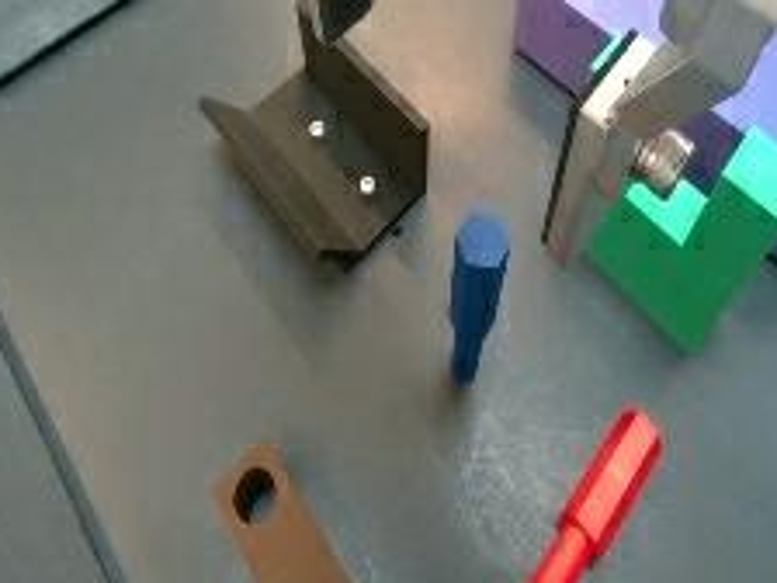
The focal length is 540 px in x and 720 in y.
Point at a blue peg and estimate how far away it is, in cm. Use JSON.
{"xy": [476, 293], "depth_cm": 22.8}
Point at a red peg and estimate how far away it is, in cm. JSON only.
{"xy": [591, 529], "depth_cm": 24.6}
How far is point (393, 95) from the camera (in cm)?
32.3
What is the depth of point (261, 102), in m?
0.377
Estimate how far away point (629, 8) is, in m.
0.350
